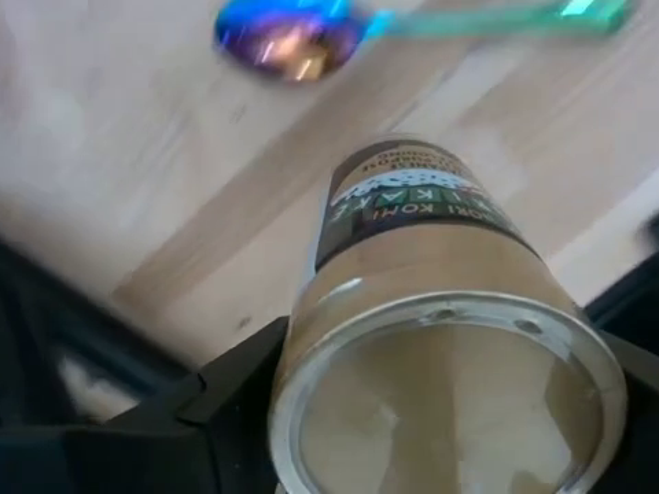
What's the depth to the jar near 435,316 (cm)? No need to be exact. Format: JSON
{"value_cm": 6}
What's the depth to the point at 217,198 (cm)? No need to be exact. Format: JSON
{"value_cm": 20}
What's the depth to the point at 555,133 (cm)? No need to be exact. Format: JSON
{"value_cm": 20}
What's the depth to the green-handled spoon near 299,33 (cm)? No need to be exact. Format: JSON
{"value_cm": 16}
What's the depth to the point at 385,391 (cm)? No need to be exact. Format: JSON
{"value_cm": 6}
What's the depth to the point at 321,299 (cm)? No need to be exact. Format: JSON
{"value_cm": 7}
